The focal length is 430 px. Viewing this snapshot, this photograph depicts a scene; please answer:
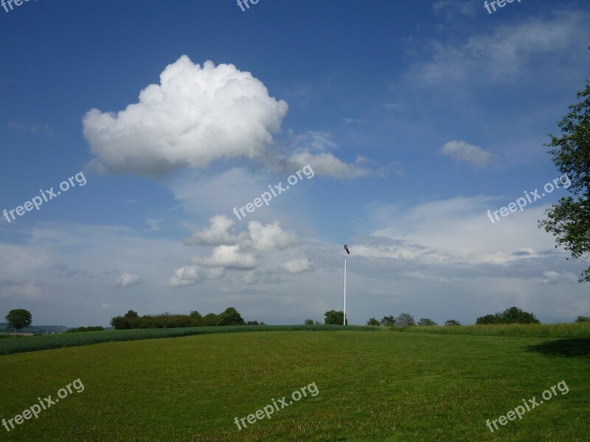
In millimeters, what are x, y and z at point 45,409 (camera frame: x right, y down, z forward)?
(-13011, 9821, 22422)

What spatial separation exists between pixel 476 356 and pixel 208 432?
2526 centimetres

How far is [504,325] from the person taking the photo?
233ft

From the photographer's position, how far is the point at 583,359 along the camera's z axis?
101 ft

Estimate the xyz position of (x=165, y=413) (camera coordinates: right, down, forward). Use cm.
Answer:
(-610, 909, 2028)

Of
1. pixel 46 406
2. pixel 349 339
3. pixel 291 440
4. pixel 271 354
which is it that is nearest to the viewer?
pixel 291 440

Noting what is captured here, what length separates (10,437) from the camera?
17844mm

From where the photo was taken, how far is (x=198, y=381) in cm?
2786

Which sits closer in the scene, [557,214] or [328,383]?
[328,383]

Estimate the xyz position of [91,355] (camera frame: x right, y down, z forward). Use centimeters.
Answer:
(-2349, 1551, 4956)

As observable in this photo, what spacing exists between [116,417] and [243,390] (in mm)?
7192

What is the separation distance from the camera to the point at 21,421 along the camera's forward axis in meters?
20.2

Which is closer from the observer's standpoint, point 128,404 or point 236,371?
point 128,404

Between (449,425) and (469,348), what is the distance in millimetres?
29294

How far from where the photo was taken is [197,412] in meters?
20.4

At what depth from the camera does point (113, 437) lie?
17.3m

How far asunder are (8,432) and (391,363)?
2422 cm

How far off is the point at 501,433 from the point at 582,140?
25.5 metres

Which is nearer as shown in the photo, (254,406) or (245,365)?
(254,406)

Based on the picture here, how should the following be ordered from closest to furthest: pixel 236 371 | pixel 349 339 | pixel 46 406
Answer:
pixel 46 406
pixel 236 371
pixel 349 339

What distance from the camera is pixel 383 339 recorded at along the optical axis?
60344mm

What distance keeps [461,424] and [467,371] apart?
1141 centimetres

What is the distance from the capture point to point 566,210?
107ft
